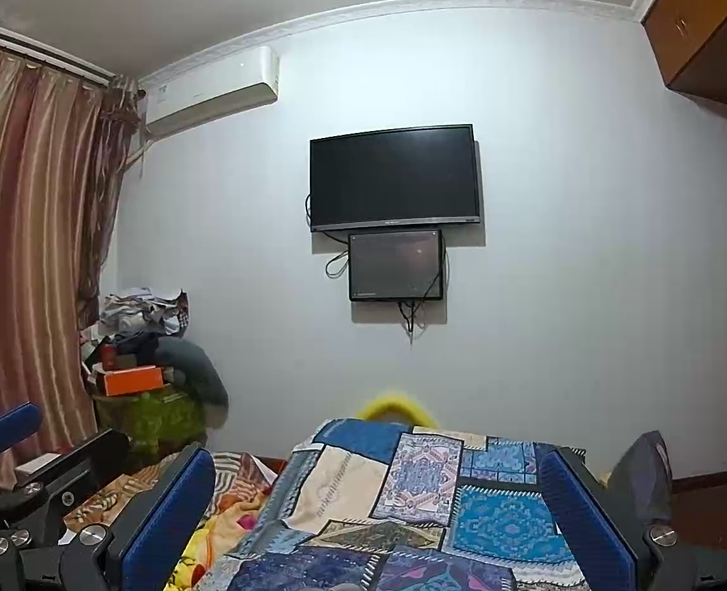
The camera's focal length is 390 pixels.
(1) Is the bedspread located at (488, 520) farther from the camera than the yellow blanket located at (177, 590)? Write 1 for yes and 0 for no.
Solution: 1
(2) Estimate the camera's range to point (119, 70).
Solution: 1.88m
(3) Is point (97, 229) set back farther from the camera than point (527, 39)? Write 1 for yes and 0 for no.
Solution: 1
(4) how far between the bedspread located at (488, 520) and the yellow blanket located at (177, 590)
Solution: 0.63m
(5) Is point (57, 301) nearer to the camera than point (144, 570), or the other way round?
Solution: point (144, 570)
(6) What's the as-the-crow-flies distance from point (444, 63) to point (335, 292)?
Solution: 1.22m
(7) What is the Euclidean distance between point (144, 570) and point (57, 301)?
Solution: 2.11m
